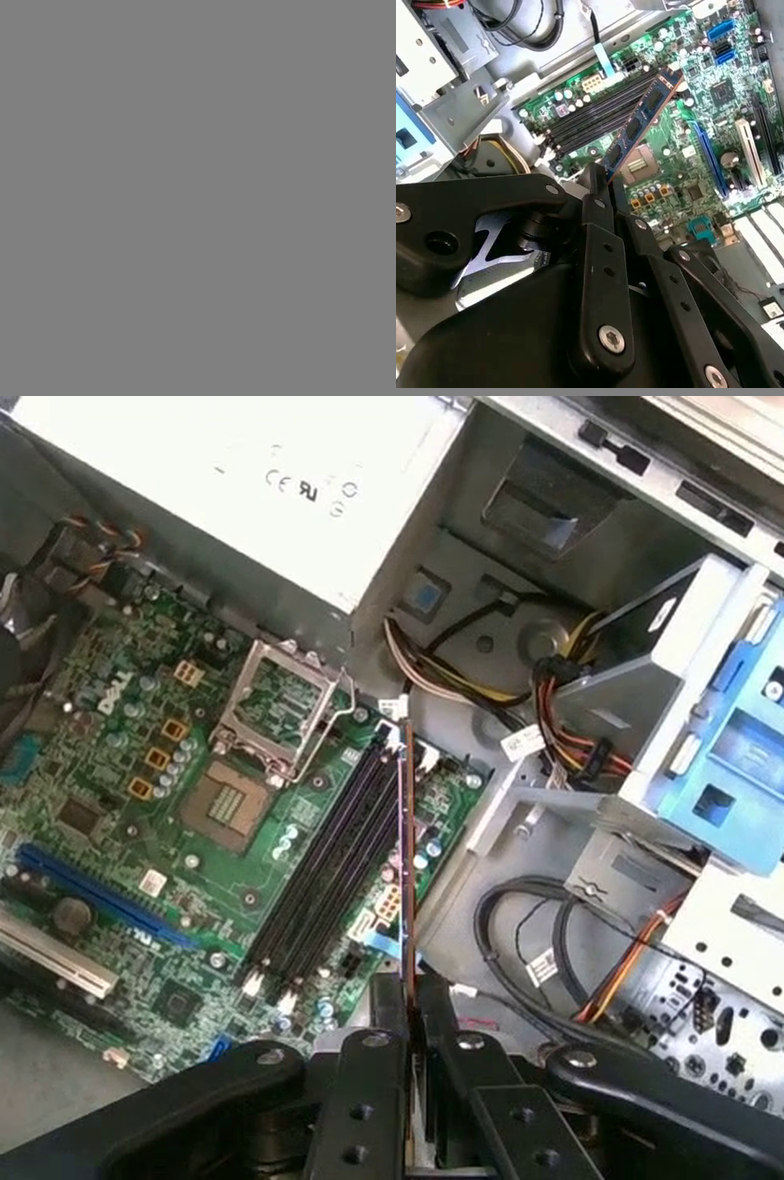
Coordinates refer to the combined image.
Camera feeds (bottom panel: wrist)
Q1. depth from camera for the green motherboard located at column 119, row 723
A1. 347 mm, roughly.

Q2. How far is point column 38, row 1056 from me, looking through this camera?
A2. I'd estimate 329 mm.

Q3. I need the depth offset of point column 283, row 921 relative to point column 366, row 1069, please.
A3. About 250 mm.

Q4. closest to cam between point column 317, row 955 and point column 635, row 638?
A4. Point column 635, row 638 is closer.

